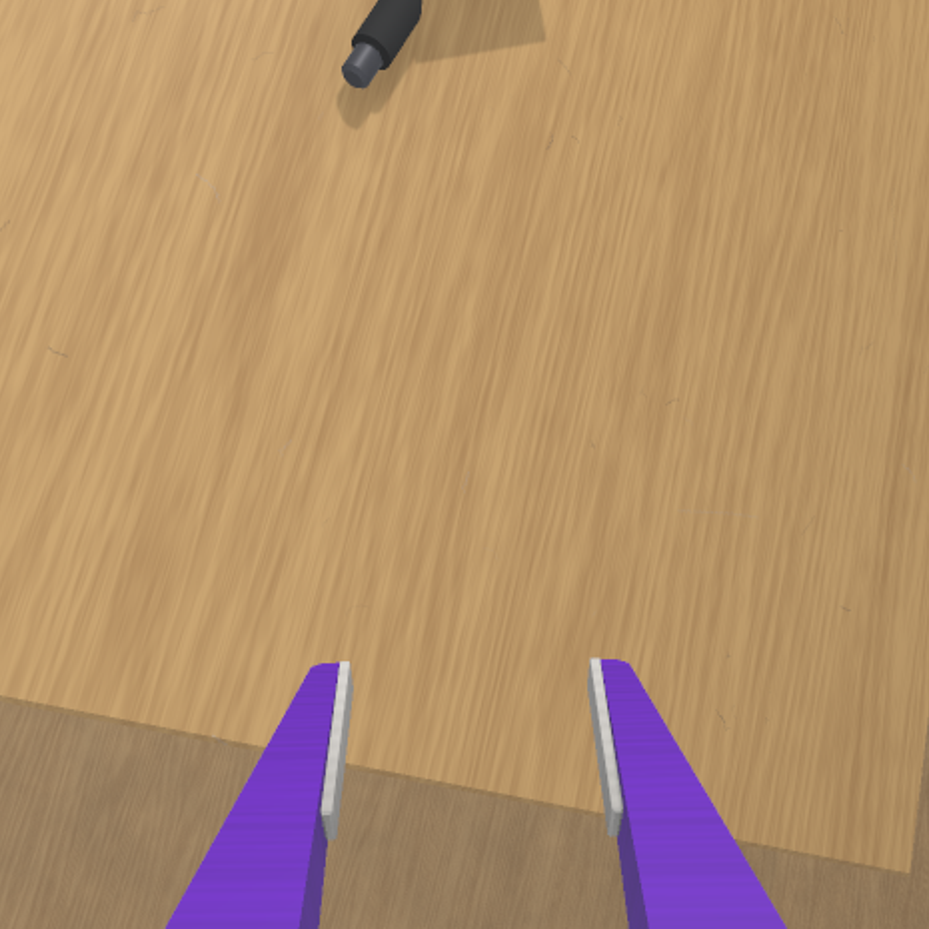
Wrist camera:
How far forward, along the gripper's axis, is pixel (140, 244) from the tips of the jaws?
Pixel (140, 244) is 20.2cm ahead.
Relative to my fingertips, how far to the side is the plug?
2.9cm left.
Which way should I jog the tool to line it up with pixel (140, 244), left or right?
Pretty sure it's left.
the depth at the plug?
I'd estimate 33.7cm.
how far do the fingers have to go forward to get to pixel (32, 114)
Roughly 21.9cm.
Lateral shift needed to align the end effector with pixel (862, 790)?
Roughly 17.6cm right for pixel (862, 790).
